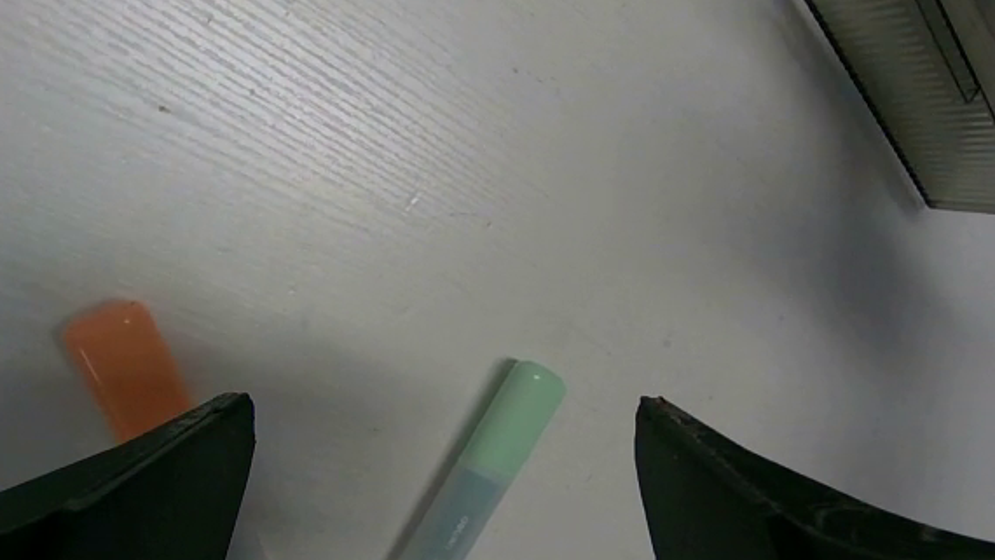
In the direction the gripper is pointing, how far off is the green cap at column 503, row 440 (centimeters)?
4.8 cm
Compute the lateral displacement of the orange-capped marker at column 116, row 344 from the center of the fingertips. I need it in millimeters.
93 mm left
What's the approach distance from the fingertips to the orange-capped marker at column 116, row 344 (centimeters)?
3.7 cm
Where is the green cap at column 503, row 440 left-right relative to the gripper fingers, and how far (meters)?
0.019 m right
